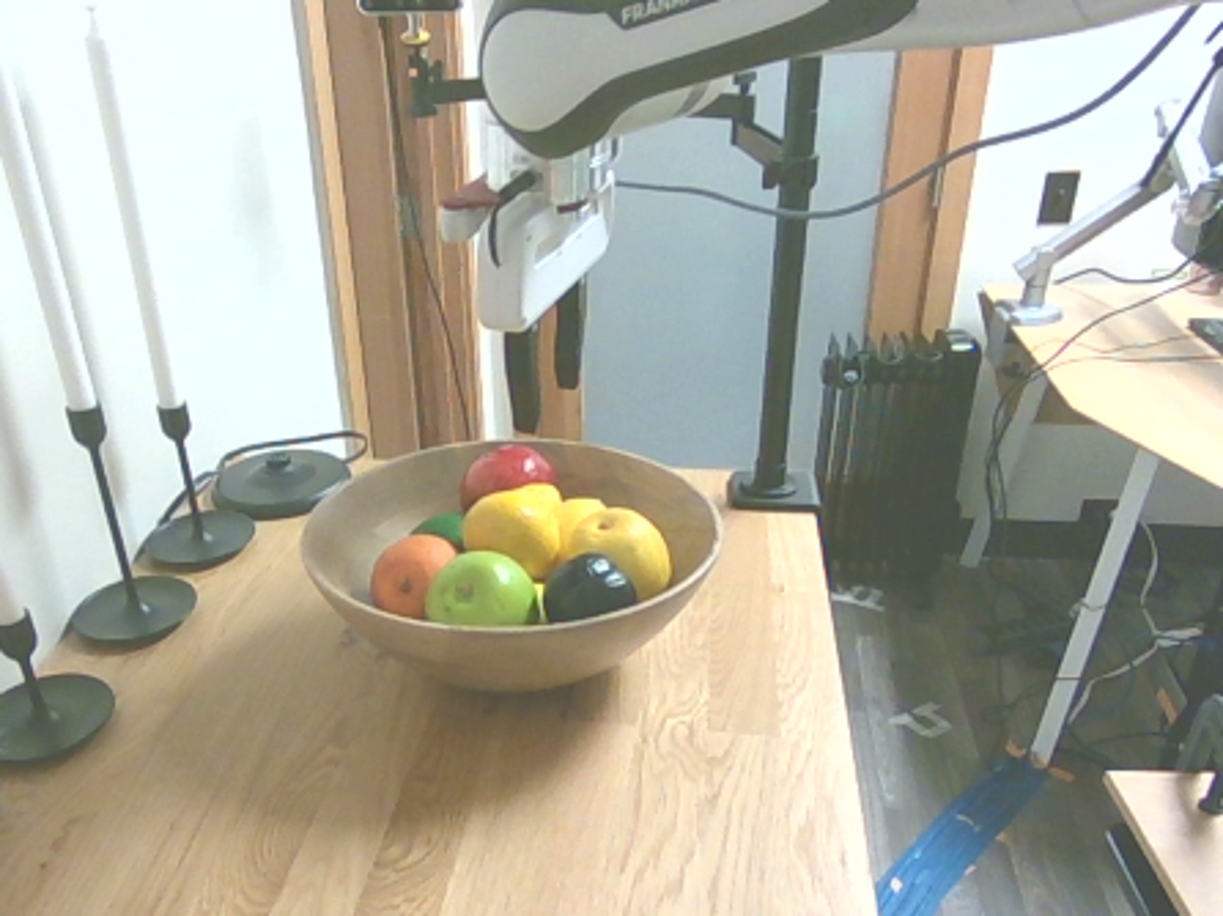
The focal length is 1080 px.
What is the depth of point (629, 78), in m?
0.57
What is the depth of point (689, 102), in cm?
66.4
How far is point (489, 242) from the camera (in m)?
0.72
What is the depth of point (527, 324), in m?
0.78
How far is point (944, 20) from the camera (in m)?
0.50
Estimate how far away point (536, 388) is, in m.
0.82
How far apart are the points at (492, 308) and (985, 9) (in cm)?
33.9
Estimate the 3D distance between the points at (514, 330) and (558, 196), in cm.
9.7
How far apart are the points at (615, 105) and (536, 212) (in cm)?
14.2
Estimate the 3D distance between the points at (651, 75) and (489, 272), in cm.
19.3
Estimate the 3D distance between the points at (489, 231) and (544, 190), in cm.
5.6
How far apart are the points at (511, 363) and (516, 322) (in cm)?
6.7
